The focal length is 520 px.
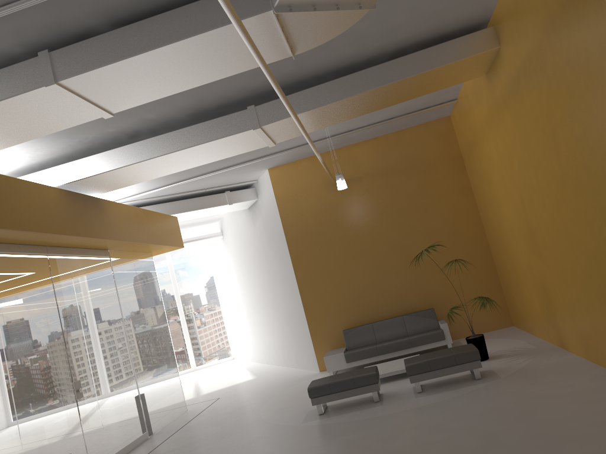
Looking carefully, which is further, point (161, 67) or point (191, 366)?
point (191, 366)

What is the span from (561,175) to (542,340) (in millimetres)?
3738

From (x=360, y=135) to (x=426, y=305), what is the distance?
3.75 meters

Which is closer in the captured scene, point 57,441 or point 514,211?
point 57,441

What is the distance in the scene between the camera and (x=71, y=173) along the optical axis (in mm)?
7444

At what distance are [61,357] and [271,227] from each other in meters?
5.77

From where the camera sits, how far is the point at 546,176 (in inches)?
248

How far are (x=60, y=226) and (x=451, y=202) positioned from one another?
24.3ft

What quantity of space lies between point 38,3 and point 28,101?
1.04 meters

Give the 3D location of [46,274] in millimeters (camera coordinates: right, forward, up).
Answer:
(-3604, 7373, -669)

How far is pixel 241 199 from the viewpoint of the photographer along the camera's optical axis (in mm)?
12407

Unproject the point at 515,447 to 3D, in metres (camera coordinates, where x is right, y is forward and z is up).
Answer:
(1.83, 4.51, -1.89)

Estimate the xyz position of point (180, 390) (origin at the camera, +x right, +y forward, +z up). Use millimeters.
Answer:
(-2443, 10492, -3271)

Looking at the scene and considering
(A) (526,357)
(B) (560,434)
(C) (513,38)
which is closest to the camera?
(B) (560,434)

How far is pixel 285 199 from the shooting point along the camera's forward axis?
37.5 feet

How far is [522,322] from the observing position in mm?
9607

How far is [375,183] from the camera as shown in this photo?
438 inches

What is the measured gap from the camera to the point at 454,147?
10939mm

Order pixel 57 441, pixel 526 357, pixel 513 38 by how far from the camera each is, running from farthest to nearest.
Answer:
pixel 526 357 → pixel 57 441 → pixel 513 38

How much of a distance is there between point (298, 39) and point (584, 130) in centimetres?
285

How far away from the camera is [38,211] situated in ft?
22.1

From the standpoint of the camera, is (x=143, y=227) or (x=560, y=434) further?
(x=143, y=227)

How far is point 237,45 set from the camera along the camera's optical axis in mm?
4898
